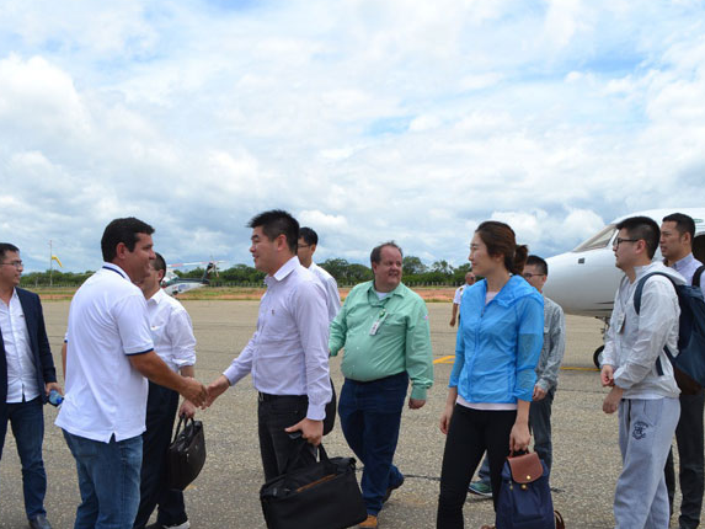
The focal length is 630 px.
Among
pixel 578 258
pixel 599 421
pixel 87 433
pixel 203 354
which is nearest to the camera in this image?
pixel 87 433

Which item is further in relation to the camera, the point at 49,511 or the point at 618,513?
the point at 49,511

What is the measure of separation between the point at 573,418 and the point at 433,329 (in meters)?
12.4

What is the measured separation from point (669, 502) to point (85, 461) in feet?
10.6

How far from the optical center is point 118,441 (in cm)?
285

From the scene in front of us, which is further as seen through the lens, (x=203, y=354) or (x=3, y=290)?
(x=203, y=354)

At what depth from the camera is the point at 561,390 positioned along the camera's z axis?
354 inches

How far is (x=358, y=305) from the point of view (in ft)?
15.3

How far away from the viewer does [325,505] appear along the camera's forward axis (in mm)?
3096

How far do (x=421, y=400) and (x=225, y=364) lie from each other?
864 centimetres

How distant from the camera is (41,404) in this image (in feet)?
14.8

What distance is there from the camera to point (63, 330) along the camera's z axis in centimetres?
2109

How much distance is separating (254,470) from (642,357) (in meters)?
3.58

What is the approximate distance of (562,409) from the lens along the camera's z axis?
7752 millimetres

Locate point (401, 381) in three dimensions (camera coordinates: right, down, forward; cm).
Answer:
(35, 83, 445)

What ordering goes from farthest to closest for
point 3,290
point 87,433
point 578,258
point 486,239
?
point 578,258
point 3,290
point 486,239
point 87,433

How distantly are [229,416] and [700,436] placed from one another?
208 inches

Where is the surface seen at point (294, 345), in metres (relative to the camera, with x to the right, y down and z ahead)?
(-0.31, 0.43, 3.39)

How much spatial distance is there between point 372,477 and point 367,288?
52.8 inches

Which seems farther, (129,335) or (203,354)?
(203,354)

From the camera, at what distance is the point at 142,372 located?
2.89 metres

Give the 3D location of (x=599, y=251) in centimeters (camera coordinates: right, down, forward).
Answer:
(427, -22, 1076)

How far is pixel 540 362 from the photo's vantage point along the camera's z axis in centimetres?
471
